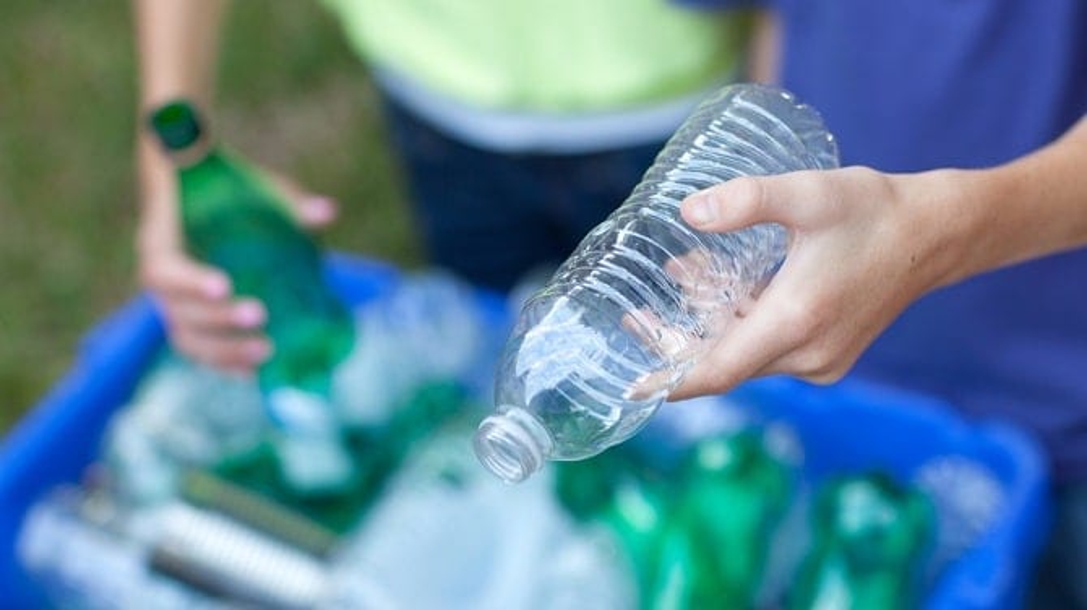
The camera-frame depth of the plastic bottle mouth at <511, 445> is 841 mm.
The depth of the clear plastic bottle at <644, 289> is 860 mm.
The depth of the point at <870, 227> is 825 mm.
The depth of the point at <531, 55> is 1243 mm.
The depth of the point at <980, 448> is 1209 mm.
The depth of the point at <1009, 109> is 1082 mm.
